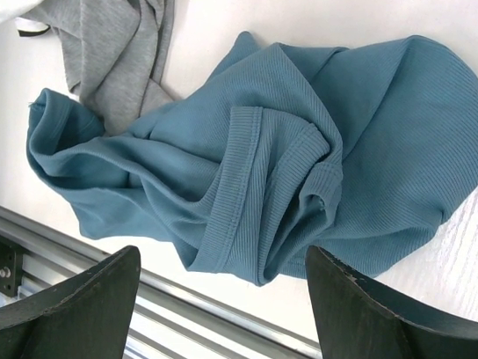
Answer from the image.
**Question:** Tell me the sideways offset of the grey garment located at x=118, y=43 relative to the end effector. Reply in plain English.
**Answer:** The side offset from the fingertips to the grey garment works out to 8.5 cm to the left.

